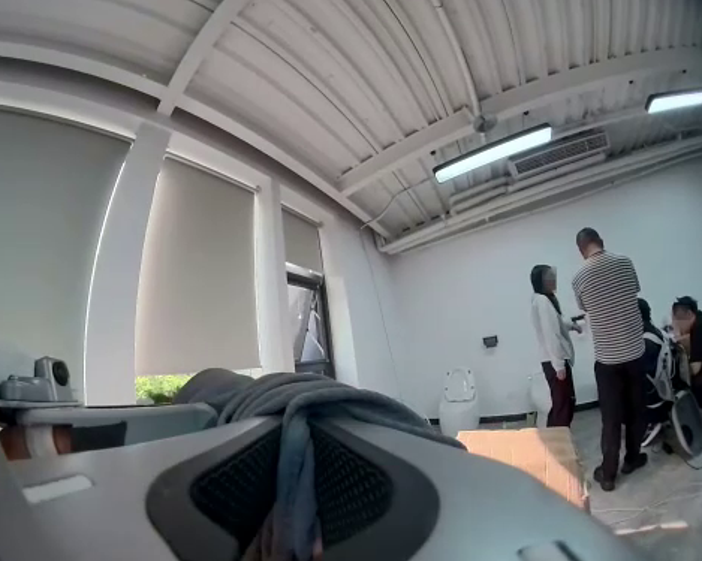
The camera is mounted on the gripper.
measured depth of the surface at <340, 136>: 1.86m
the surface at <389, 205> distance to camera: 2.88m
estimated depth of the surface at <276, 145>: 1.59m
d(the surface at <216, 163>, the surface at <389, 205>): 2.08m
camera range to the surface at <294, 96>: 1.41m
